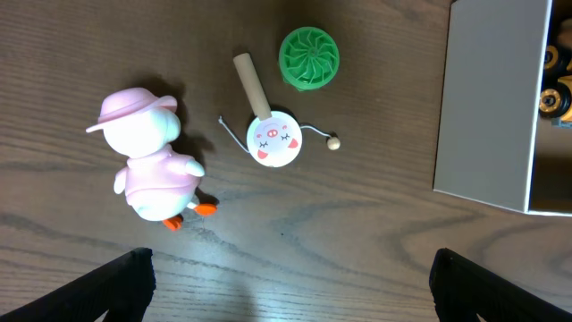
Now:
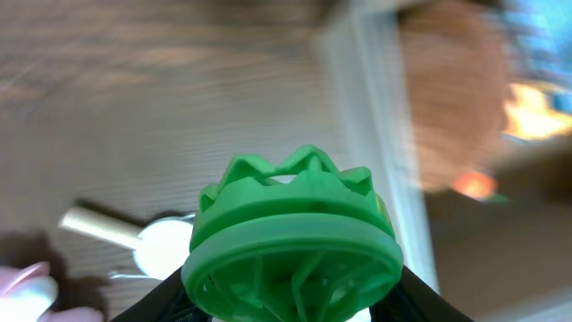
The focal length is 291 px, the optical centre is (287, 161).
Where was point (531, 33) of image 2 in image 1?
out of view
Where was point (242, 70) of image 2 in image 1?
[380, 17]
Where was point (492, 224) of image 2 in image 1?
hidden
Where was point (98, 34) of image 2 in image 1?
out of view
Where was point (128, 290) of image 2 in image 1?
[226, 162]
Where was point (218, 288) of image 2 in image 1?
on the gripper
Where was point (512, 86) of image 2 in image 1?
out of view
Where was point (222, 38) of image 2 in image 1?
out of view
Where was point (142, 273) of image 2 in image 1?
[245, 150]
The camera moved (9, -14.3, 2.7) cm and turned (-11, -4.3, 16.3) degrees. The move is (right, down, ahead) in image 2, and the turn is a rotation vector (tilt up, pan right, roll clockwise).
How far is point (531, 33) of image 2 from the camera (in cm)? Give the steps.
Same point in image 1: out of view, so can't triangulate
Depth by eye ≈ 15.7 cm
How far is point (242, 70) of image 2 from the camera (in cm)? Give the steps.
Same point in image 1: (380, 17)
Lens distortion: small
Corrected for the turn = (380, 17) rotated by (11, 4.3, -16.3) degrees = (358, -94)
Parallax in y = -94 - 70 = -164 px
Pixels from centre = -94 - 161 = -255 px
Depth = (focal length · move down - pixels from centre · move ahead) / parallax = (291 · (-14.3) - (-255) · 2.7) / (-164) = (-4161.3 - (-688.5)) / (-164) = -3472.8 / (-164) = 21.2 cm
